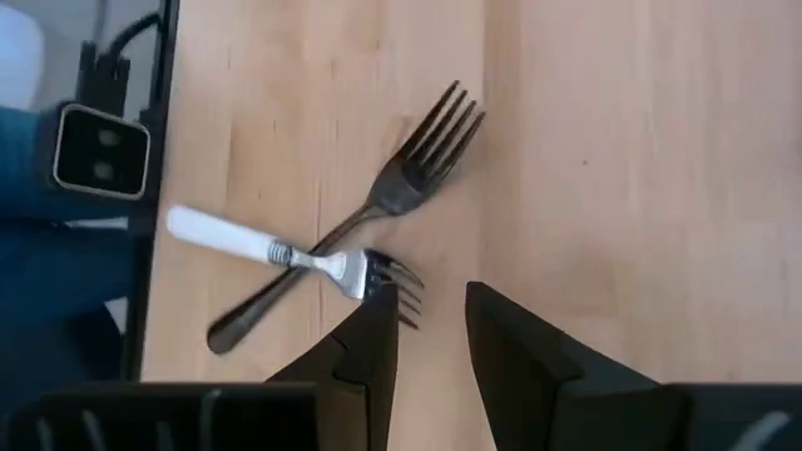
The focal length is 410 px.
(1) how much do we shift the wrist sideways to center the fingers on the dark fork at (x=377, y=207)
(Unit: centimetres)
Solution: Left by 1.9 centimetres
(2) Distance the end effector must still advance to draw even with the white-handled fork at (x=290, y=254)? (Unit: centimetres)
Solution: 7.4 centimetres
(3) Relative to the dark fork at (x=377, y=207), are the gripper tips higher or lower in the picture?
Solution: Lower
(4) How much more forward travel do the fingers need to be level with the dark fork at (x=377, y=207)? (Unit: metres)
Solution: 0.070 metres
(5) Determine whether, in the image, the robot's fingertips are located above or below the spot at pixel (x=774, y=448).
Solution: Above
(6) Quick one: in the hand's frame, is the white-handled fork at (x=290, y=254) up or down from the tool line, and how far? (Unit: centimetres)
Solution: Down by 2.2 centimetres
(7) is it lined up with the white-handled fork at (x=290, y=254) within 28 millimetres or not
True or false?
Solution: False
